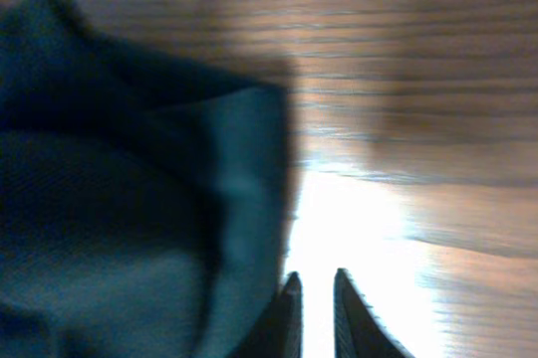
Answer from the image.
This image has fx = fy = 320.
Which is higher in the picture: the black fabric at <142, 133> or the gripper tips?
In the picture, the black fabric at <142, 133> appears higher than the gripper tips.
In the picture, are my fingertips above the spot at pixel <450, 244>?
No.
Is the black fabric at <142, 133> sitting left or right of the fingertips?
Looks like left.
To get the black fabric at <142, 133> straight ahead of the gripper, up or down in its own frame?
It's up.
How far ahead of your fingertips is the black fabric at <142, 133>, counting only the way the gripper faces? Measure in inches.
About 3 in along the axis.
